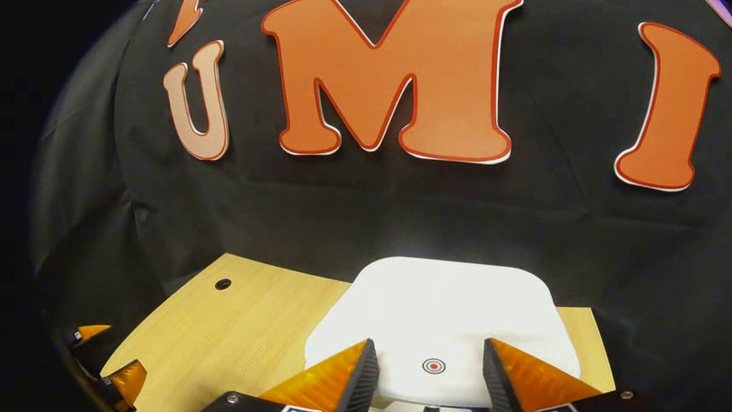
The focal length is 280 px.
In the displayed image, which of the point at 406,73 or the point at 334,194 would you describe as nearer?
the point at 406,73

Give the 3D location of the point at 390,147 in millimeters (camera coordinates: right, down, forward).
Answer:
(31, -91, 368)

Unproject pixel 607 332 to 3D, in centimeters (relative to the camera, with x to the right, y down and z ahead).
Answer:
(53.6, 32.7, 37.8)

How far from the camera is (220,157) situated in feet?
1.744

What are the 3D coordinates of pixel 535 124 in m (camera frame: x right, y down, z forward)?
(0.194, -0.117, 0.268)

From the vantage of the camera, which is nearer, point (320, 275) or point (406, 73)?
point (406, 73)

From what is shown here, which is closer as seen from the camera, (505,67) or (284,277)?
(505,67)

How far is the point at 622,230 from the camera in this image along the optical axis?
28.1 cm

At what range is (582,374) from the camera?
27.8 centimetres

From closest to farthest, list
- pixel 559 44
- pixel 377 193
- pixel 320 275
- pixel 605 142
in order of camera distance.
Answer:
pixel 559 44 < pixel 605 142 < pixel 377 193 < pixel 320 275

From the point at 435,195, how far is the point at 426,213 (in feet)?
0.136

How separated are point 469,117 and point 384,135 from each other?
115 mm

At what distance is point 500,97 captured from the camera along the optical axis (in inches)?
10.56

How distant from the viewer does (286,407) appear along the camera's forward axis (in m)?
0.065

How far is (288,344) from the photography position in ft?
1.560

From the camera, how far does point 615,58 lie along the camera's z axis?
6.59 inches

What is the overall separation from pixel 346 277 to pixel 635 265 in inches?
24.27

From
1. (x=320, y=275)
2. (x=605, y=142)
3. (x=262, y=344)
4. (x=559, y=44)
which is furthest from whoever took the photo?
(x=320, y=275)

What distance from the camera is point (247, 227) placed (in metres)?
0.663

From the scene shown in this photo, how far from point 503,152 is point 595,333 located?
18.54 inches

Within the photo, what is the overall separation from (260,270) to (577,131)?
798 millimetres

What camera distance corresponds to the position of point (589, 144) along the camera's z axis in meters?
0.247

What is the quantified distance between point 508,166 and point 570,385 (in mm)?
308
